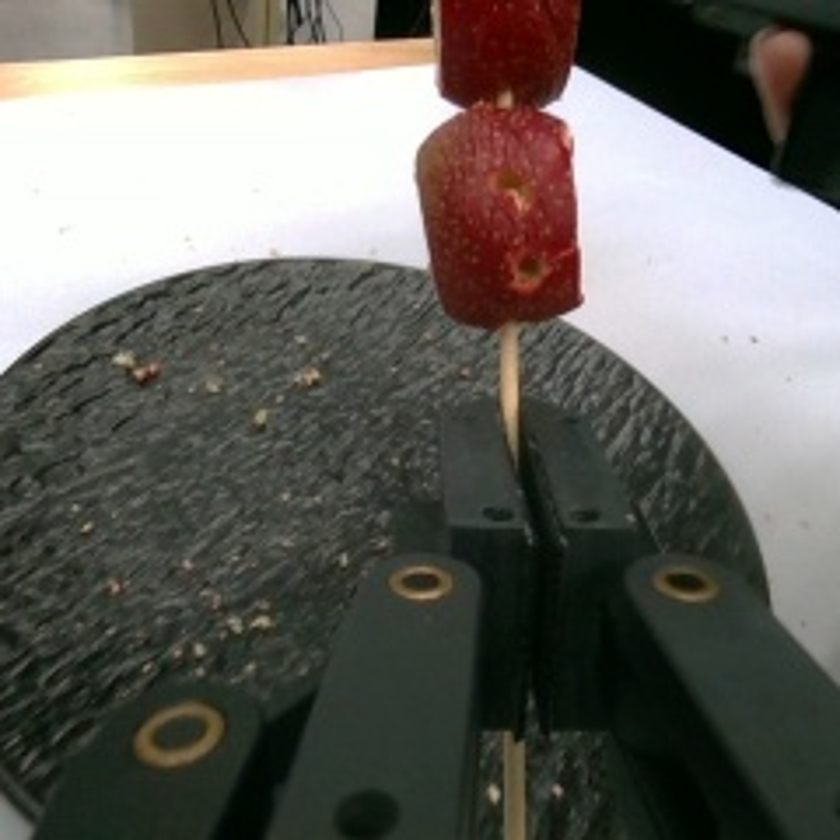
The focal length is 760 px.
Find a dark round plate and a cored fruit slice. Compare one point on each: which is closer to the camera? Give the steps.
Dark round plate: pixel (155, 526), depth ≈ 18.8 cm
Cored fruit slice: pixel (495, 176), depth ≈ 9.0 cm
Comparison: 9.0 < 18.8
Answer: cored fruit slice
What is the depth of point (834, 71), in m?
0.15
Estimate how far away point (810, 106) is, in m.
0.16
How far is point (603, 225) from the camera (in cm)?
38.7
